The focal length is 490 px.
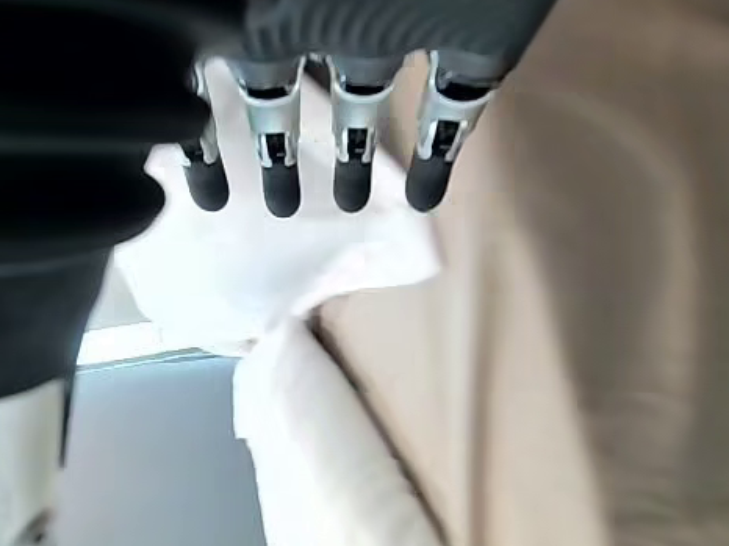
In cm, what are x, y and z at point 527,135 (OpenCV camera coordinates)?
(9.7, -8.3, 32.3)

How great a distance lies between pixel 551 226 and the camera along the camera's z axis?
0.314 m

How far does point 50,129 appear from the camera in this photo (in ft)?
0.172

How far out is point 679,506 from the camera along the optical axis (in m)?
0.294

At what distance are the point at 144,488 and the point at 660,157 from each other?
36.48 inches

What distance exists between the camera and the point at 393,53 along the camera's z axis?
8.9 cm

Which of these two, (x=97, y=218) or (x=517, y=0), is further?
(x=517, y=0)

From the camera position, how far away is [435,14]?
8.1cm

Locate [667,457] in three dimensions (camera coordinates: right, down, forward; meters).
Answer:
(0.165, 0.102, 0.297)

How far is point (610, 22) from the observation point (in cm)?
34.3

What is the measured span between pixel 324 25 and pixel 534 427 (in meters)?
0.286

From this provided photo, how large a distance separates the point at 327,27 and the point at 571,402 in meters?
0.276

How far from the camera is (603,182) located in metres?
0.323

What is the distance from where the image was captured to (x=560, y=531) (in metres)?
0.297

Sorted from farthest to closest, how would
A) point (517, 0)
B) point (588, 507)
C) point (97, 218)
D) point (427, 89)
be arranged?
point (588, 507)
point (427, 89)
point (517, 0)
point (97, 218)

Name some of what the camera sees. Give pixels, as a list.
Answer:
- tan sheet (629,329)
- white pillow (268,268)

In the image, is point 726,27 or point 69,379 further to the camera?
point 726,27
